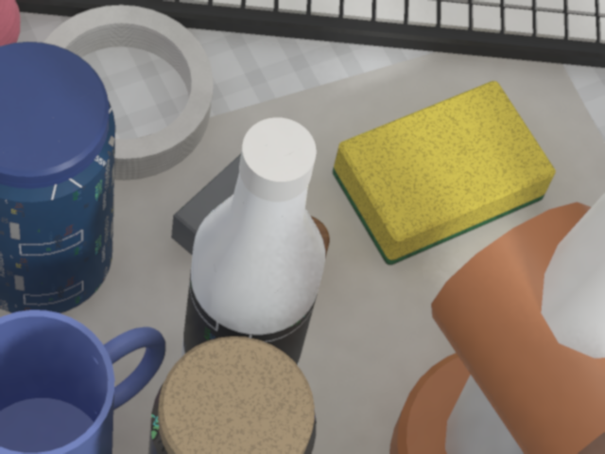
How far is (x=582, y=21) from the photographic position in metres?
1.002

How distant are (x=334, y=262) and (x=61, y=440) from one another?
178 mm

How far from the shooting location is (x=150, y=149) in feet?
3.022

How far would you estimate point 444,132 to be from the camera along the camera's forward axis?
93.7 cm

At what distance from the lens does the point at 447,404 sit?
859 millimetres

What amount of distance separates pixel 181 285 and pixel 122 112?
0.369 feet

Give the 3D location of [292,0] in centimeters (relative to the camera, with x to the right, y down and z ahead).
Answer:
(-0.6, -13.1, 98.6)

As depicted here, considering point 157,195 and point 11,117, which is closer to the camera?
point 11,117

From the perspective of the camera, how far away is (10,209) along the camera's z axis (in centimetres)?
78.5

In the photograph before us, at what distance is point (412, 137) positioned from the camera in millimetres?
934

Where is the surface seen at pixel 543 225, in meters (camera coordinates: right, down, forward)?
(0.102, -0.001, 0.723)

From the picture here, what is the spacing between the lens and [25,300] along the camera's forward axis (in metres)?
0.870

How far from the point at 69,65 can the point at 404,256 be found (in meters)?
0.233

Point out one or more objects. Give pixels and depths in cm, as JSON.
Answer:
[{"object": "mug", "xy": [65, 382], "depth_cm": 84.6}, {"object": "sponge", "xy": [441, 171], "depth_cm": 92.6}]

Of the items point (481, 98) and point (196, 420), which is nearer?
point (196, 420)

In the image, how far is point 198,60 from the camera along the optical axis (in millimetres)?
951

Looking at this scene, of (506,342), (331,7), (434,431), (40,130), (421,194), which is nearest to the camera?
(506,342)

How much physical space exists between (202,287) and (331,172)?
0.681ft
